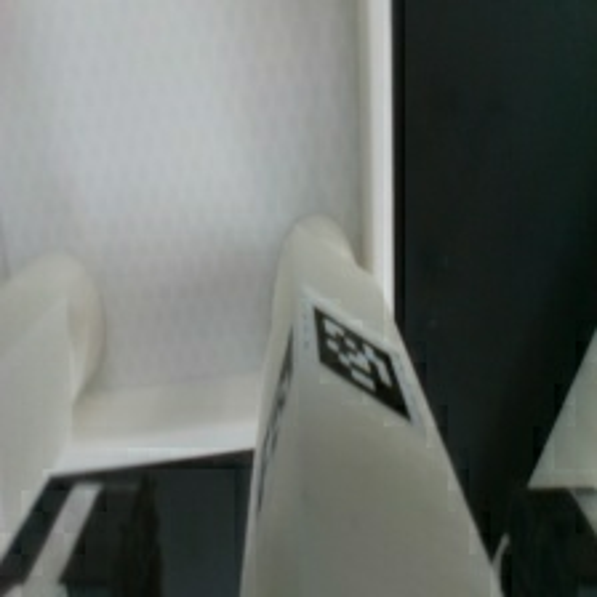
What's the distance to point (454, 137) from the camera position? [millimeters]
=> 165
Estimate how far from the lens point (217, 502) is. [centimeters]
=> 18.9
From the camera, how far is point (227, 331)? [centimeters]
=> 17.5
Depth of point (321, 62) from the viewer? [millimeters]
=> 158
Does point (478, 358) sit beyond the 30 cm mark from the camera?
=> No
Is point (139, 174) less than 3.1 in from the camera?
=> No
